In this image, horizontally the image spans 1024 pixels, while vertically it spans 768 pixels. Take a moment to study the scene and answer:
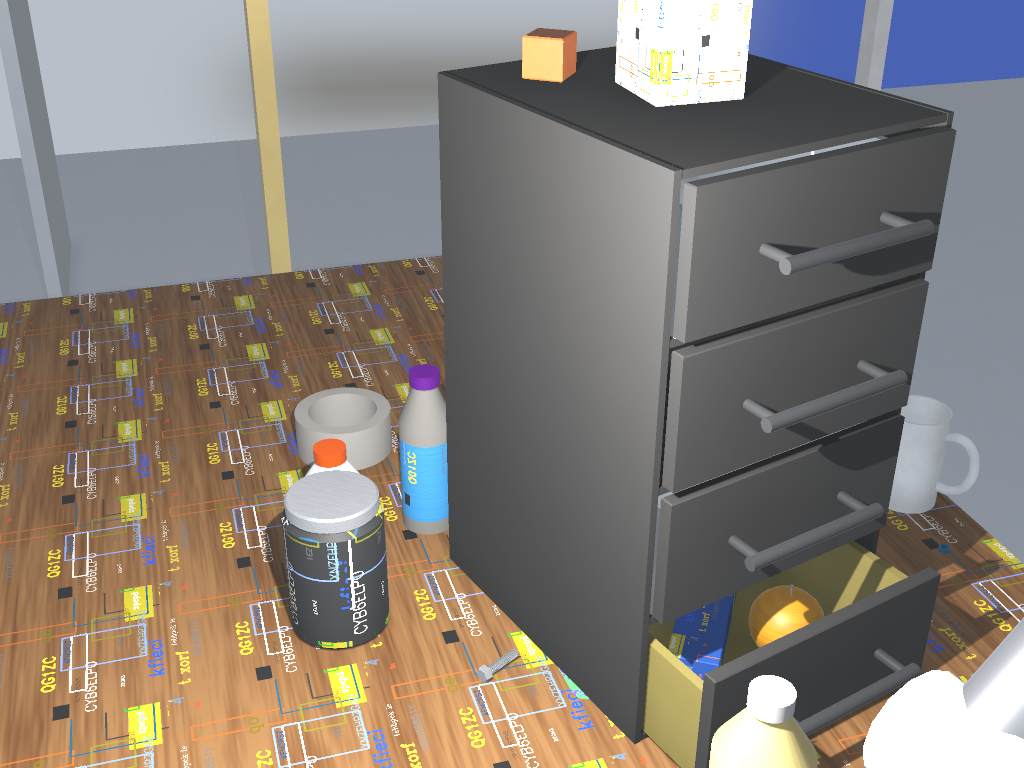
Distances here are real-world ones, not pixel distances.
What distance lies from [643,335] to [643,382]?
1.35 inches

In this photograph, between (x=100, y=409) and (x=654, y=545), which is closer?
(x=654, y=545)

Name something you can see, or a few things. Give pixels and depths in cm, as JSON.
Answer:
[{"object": "bottle", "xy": [424, 453], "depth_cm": 116.7}]

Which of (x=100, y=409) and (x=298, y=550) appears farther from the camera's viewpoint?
(x=100, y=409)

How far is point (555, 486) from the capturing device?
962 millimetres

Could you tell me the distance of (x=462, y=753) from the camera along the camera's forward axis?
3.115 ft

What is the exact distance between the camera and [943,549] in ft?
3.886

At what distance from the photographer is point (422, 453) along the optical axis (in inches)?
45.93

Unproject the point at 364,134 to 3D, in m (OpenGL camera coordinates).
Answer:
(-0.674, 1.141, -5.521)

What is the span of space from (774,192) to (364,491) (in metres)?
0.445

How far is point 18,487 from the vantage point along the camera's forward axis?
128.5cm

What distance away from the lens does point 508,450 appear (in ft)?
3.329

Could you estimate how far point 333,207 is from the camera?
465.4 centimetres

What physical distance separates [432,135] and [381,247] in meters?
1.389

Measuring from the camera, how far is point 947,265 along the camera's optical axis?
4.161 meters

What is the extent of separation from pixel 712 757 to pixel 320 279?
1151mm

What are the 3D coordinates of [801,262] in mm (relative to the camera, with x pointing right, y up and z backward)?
(183, 77, -764)

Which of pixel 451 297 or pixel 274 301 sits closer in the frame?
pixel 451 297
